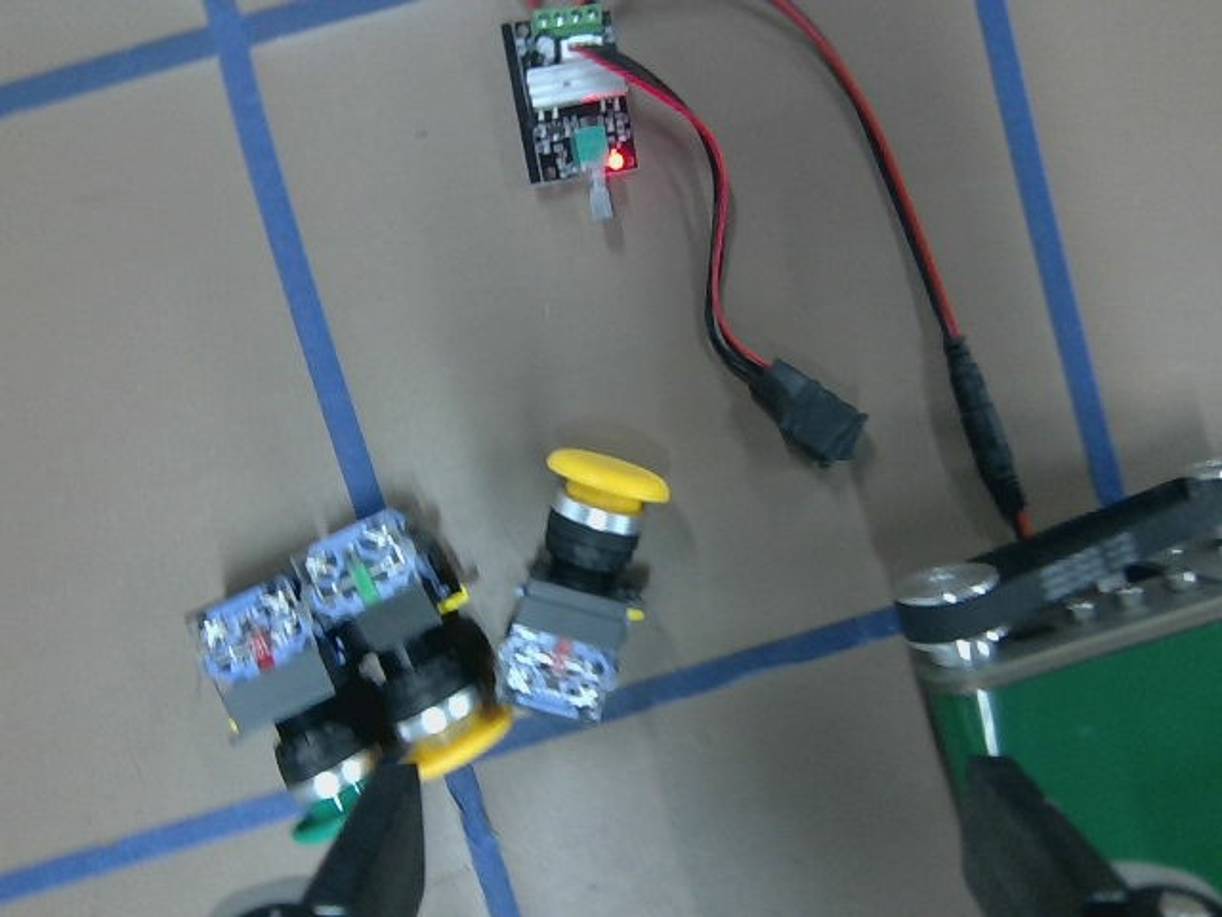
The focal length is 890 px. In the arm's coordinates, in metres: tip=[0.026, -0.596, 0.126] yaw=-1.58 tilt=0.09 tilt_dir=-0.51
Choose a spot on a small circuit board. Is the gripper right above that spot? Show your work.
Small circuit board: pixel (569, 100)
Spot straight below the gripper: (638, 620)
Error right in the picture ≈ -0.020 m
Error up in the picture ≈ 0.166 m
Picture right, in the arm's axes = (cos(yaw), sin(yaw)) = (cos(-1.58), sin(-1.58)) = (-0.009, -1.000)
Picture up, in the arm's axes = (-sin(yaw), cos(yaw)) = (1.000, -0.009)
Move = error right * picture right + error up * picture up = -0.020 * (-0.009, -1.000) + 0.166 * (1.000, -0.009) = (0.166, 0.019) m
Goal = tip + move = (0.026, -0.596) + (0.166, 0.019) = (0.192, -0.577) m
Distance to move = sqrt(0.166^2 + 0.019^2) = 0.167 m
Lined up (within 0.02 m)? 0.167 >= 0.02, so no
